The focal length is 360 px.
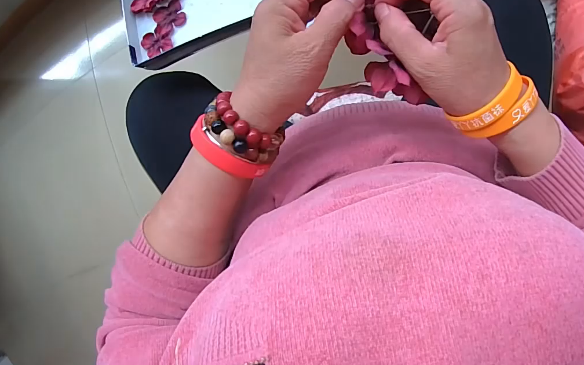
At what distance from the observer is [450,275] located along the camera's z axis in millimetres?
133

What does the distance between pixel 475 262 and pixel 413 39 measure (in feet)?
0.45

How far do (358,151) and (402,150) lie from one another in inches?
1.33

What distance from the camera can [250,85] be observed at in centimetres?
22.0

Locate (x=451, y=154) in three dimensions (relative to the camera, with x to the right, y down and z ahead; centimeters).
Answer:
(12.3, -2.4, 25.8)

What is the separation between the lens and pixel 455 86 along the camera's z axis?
0.623ft

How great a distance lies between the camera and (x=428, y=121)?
286 mm

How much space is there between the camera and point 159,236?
257mm

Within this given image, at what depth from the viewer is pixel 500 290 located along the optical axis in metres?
0.12

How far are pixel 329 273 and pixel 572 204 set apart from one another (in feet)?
0.66

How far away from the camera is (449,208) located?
0.16 m

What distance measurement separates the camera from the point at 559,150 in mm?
191

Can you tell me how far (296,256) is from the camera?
16.2cm

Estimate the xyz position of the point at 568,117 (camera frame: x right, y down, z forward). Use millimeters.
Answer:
(520, -143, 525)

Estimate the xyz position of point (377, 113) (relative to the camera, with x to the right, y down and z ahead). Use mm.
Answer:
(74, -62, 305)

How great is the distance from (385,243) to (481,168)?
15.9 cm
